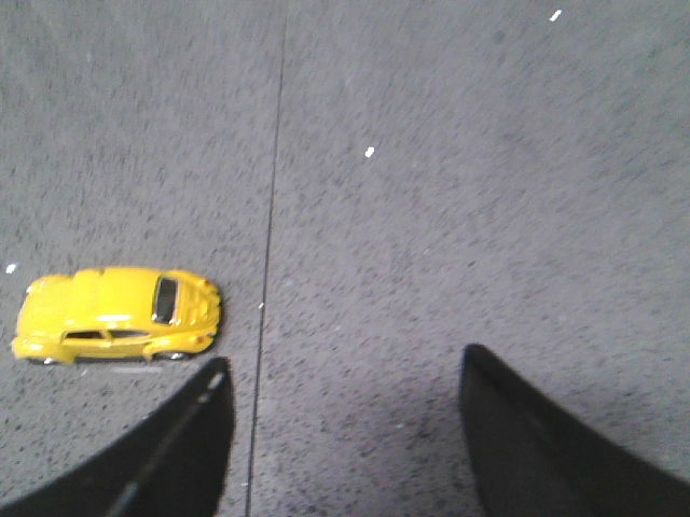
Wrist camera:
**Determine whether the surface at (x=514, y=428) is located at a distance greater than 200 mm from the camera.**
No

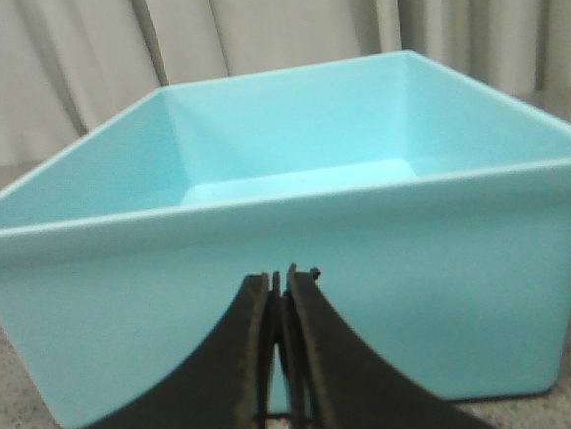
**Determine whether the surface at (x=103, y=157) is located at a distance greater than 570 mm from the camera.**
No

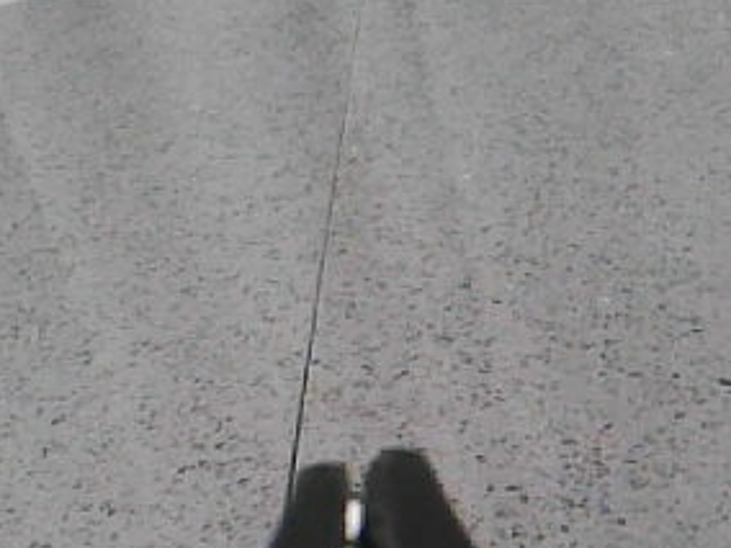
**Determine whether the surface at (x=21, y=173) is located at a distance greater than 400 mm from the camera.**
Yes

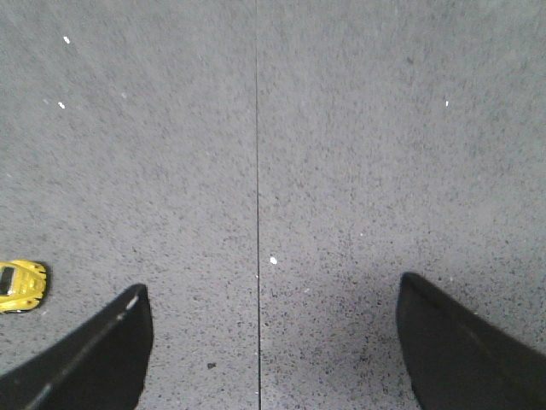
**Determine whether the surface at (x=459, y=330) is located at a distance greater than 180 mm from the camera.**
No

